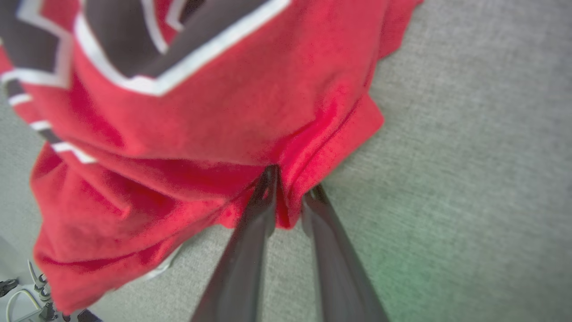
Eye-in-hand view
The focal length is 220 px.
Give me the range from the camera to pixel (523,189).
2.9 inches
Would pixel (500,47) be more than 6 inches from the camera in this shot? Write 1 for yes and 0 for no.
0
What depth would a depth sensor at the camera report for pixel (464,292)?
3.1 inches
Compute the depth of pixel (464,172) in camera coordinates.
3.1 inches
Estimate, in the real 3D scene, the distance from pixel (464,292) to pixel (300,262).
2.5 inches
